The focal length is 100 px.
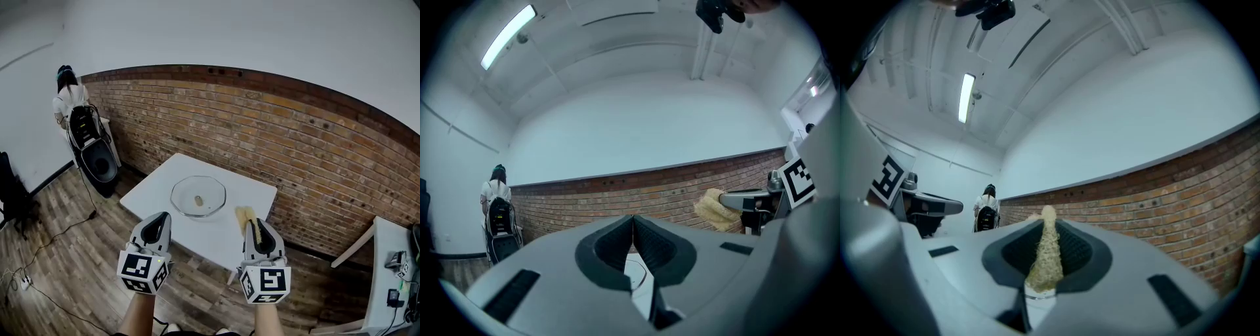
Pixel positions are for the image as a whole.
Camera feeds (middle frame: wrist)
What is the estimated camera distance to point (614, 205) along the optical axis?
87.1 centimetres

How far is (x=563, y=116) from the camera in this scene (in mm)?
1149

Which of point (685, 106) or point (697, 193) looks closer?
point (697, 193)

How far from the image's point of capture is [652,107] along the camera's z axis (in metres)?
0.98

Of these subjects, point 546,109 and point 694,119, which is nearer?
point 694,119

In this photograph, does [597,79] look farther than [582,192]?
Yes

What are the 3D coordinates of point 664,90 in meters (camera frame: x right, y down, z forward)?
(0.425, -0.998, 1.056)

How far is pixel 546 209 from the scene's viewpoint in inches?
36.94

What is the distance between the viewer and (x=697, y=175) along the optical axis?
2.786 ft

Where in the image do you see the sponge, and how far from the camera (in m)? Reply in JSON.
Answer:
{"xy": [715, 209], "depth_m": 0.164}

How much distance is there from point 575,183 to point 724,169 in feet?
5.23

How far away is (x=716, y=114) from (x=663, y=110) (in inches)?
26.29

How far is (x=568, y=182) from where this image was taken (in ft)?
3.28

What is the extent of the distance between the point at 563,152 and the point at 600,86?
3.817 feet

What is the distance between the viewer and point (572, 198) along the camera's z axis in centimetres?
93.8

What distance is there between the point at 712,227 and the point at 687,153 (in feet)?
2.41

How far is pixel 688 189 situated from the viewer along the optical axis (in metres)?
0.82

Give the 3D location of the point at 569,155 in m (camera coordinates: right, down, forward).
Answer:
(-0.641, -0.127, 0.933)
